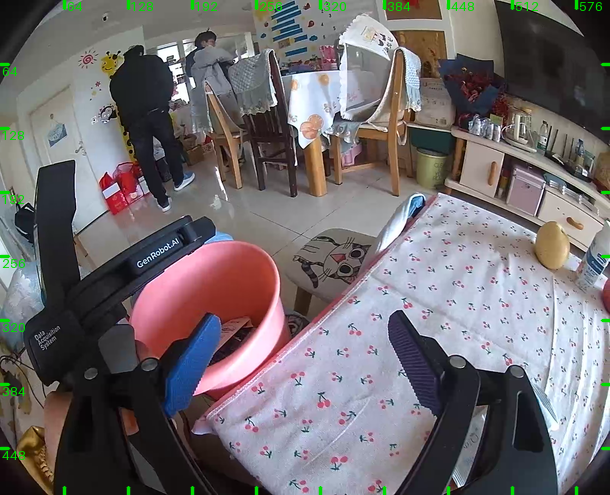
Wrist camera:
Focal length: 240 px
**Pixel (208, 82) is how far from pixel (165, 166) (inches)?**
63.7 inches

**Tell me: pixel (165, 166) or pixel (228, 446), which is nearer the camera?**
Pixel (228, 446)

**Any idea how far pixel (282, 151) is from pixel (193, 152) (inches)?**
72.4 inches

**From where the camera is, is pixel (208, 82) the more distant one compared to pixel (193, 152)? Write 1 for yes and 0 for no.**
0

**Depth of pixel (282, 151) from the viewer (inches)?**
64.0 inches

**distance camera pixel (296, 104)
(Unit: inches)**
41.0 inches

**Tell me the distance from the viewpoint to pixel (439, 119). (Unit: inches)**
43.9 inches

